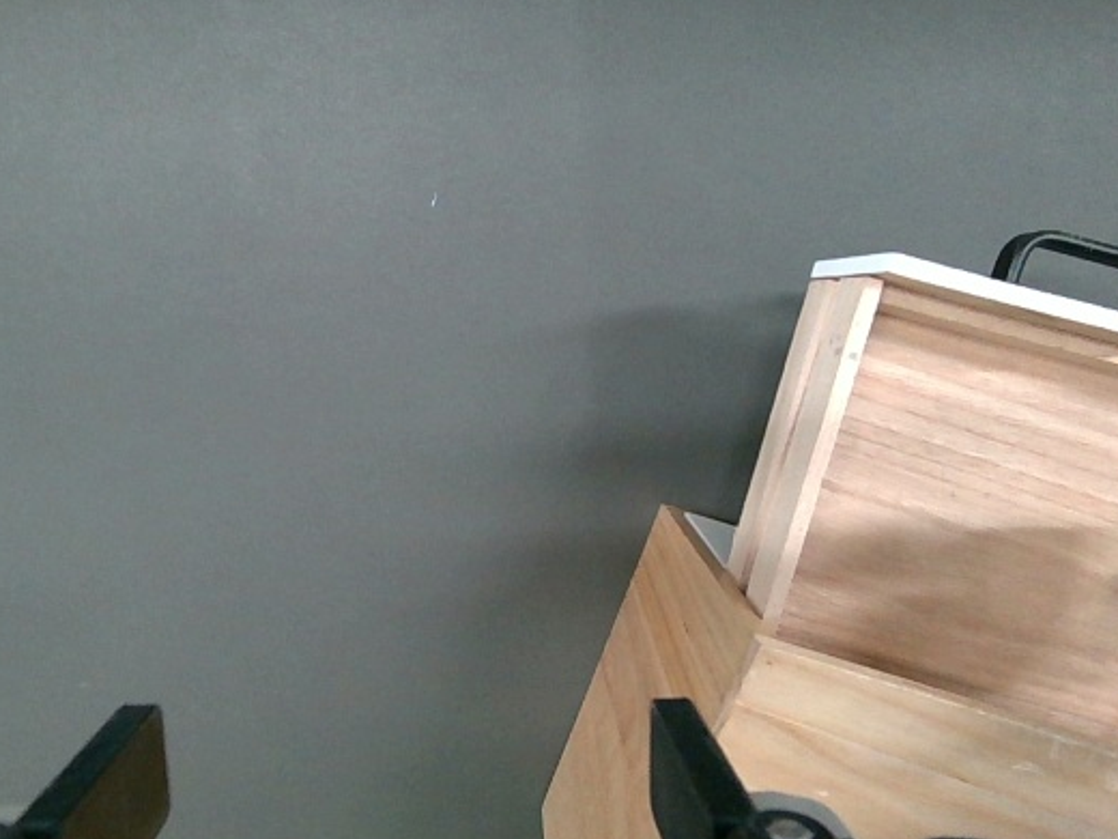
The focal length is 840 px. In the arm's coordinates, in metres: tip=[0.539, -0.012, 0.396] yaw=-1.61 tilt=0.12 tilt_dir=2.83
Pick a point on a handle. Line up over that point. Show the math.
Handle: at (1067, 244)
Where the gripper would land: (468, 410)
Gap right in the picture: about 0.289 m
Gap up in the picture: about 0.099 m
Picture right, in the arm's axes = (cos(yaw), sin(yaw)) = (cos(-1.61), sin(-1.61)) = (-0.039, -0.999)
Picture up, in the arm's axes = (-sin(yaw), cos(yaw)) = (0.999, -0.039)
Move = gap right * picture right + gap up * picture up = 0.289 * (-0.039, -0.999) + 0.099 * (0.999, -0.039) = (0.088, -0.293) m
Goal = tip + move = (0.539, -0.012) + (0.088, -0.293) = (0.627, -0.305) m
Distance to move = sqrt(0.088^2 + (-0.293)^2) = 0.306 m
Lined up to begin with (within 0.02 m)? 0.306 >= 0.02, so no
